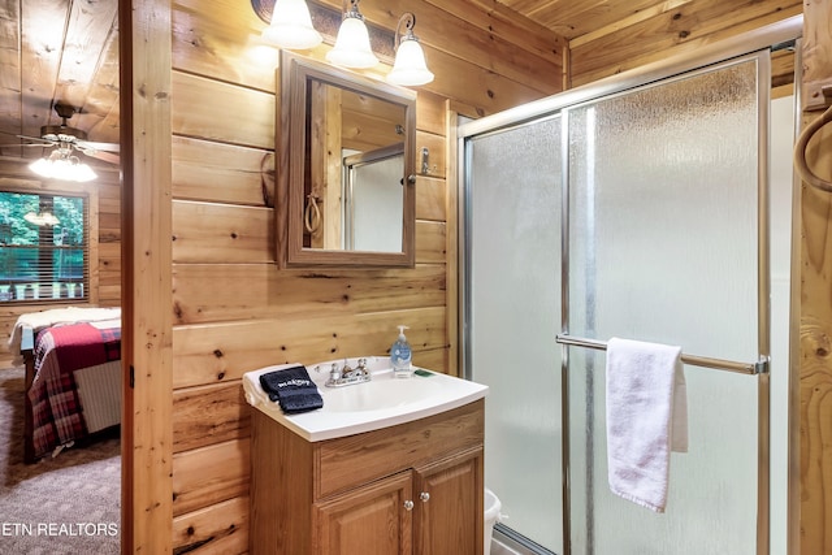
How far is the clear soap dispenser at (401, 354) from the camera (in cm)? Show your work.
Endpoints: (399, 325), (402, 377)
Real span ≈ 18.6 cm
Apparent span = √((402 - 399)² + (377 - 325)²) = 52 px
Focal length ≈ 460 px
Distance from the camera = focal length · real span / apparent span = 460 · 18.6 / 52 = 164.5 cm
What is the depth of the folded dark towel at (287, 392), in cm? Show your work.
Endpoints: (268, 397), (316, 385)
Real span ≈ 13.8 cm
Apparent span = √((316 - 268)² + (397 - 385)²) = 49 px
Distance from the camera = focal length · real span / apparent span = 460 · 13.8 / 49 = 129.6 cm
